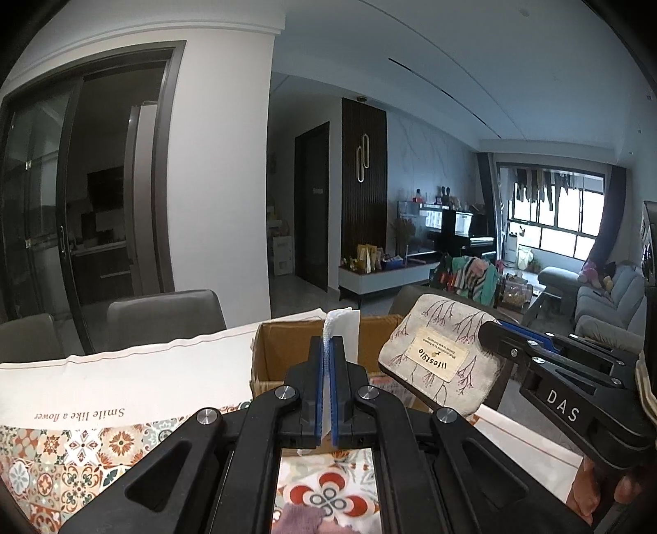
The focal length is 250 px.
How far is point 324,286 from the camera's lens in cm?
324.7

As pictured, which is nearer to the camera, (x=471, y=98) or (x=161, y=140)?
(x=161, y=140)

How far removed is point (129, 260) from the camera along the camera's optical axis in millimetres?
1272

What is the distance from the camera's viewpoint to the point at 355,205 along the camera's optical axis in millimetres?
2708

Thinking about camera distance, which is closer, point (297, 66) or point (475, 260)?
point (475, 260)

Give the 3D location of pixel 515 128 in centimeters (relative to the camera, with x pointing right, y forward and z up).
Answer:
(294.6, 254.9, 235.1)

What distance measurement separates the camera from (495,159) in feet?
11.910

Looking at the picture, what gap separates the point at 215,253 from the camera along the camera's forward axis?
1358 mm

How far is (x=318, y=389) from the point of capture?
8.8cm

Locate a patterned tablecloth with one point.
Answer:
(61, 447)

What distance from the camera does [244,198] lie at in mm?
1367

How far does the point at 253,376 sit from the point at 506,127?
447.2 centimetres

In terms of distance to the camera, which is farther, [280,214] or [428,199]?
[280,214]

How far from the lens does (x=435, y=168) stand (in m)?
3.295

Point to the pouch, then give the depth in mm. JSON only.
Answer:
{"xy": [437, 359], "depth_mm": 175}

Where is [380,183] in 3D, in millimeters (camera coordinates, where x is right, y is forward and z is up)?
(648, 2807, 1144)

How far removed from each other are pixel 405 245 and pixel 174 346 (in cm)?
283.3

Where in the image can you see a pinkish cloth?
(304, 520)

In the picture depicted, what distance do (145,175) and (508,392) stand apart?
8.607 feet

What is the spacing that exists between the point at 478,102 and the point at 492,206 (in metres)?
2.263
